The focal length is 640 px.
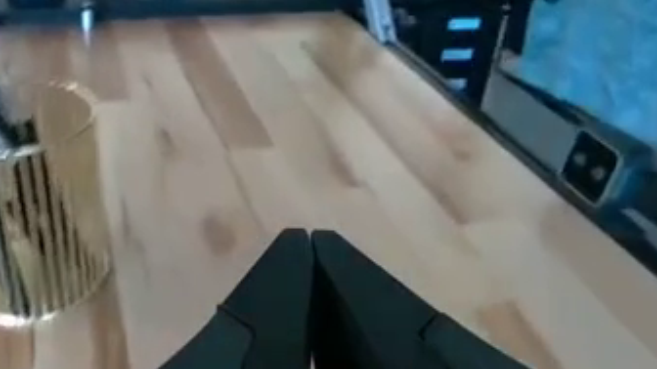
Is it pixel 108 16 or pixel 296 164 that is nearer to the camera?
pixel 296 164

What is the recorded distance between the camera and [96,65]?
584mm

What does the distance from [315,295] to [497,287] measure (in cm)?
31.6

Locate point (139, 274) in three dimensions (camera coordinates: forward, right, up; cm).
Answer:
(35.4, -10.8, -5.1)

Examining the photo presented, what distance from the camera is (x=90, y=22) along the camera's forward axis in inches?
26.12

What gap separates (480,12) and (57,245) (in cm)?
68.9

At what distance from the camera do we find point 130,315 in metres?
0.33

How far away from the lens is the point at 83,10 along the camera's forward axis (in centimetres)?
66.4

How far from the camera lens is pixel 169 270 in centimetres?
36.1

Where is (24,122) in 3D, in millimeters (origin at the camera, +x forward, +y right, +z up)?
(301, -152, 31)

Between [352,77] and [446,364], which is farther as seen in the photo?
[352,77]

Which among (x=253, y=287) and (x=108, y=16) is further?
(x=108, y=16)

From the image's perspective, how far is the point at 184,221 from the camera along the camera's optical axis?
40.1 centimetres

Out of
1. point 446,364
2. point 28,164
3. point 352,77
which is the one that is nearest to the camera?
point 446,364

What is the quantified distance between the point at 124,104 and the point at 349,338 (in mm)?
486

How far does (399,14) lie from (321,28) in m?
0.12

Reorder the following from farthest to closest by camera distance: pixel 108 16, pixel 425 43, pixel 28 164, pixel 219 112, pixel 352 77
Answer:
pixel 425 43
pixel 108 16
pixel 352 77
pixel 219 112
pixel 28 164

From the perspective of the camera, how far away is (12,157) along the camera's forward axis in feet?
0.87

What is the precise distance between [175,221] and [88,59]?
280mm

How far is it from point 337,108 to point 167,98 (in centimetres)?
15.0

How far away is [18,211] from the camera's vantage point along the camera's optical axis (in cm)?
28.3

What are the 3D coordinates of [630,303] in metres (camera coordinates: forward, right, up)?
(0.386, 0.172, -0.068)

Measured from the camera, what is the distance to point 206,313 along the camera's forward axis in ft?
1.10
